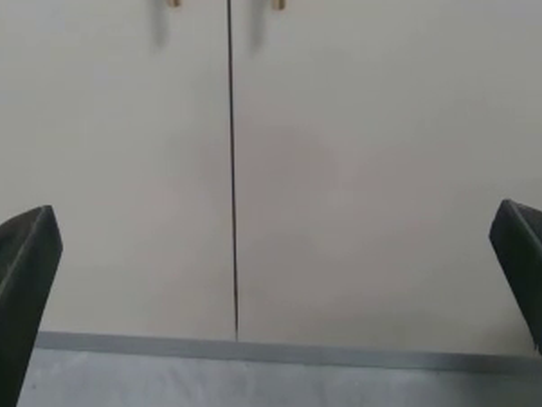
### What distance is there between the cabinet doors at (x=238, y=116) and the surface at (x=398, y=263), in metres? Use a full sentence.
As the crow flies, the cabinet doors at (x=238, y=116) to the surface at (x=398, y=263) is 0.273 m.

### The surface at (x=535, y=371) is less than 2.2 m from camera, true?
Yes.

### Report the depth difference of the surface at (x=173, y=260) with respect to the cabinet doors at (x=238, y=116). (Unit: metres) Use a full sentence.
The depth gap between the cabinet doors at (x=238, y=116) and the farther surface at (x=173, y=260) is 0.134 m.

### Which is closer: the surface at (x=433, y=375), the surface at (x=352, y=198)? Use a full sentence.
Between the surface at (x=352, y=198) and the surface at (x=433, y=375), the nearer to the camera turns out to be the surface at (x=352, y=198).

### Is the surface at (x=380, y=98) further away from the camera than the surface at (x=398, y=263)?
No.

